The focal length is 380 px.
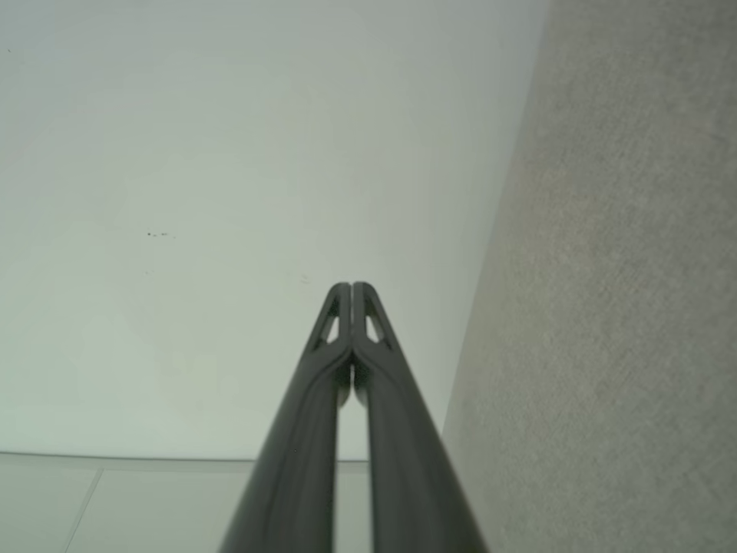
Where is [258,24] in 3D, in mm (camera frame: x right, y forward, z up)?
(-139, 459, 319)

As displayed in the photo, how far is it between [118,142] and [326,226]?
0.330 metres

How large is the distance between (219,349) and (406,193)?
45.4cm

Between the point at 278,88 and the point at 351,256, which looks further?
the point at 351,256

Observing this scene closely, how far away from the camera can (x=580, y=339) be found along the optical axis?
225mm

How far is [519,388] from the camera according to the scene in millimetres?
313

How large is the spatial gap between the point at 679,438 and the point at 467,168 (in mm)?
469

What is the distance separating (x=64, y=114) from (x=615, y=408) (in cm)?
69.5

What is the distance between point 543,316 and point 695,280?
0.414ft

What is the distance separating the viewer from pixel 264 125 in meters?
0.524

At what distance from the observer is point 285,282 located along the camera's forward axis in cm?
66.0

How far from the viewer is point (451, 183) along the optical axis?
577mm

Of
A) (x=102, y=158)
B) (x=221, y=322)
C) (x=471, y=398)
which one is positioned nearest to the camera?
(x=471, y=398)

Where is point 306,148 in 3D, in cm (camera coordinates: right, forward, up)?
(-9.1, 54.2, 18.7)

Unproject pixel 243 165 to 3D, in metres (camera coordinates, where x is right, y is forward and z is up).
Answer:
(-0.187, 0.551, 0.167)

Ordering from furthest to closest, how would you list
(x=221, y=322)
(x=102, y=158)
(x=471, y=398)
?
(x=221, y=322) > (x=102, y=158) > (x=471, y=398)

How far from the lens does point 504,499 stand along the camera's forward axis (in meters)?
0.343

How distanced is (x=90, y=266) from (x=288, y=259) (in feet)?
1.113

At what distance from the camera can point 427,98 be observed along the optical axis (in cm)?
51.2

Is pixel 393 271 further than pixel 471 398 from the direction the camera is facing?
Yes

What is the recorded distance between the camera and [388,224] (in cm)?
61.2

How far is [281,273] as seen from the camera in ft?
2.136
